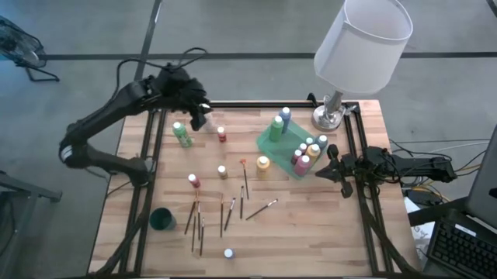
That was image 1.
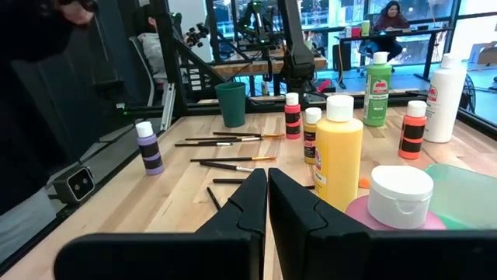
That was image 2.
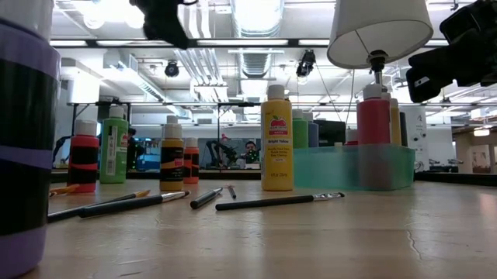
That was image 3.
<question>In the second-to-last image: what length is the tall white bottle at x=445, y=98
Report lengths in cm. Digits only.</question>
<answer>16.5</answer>
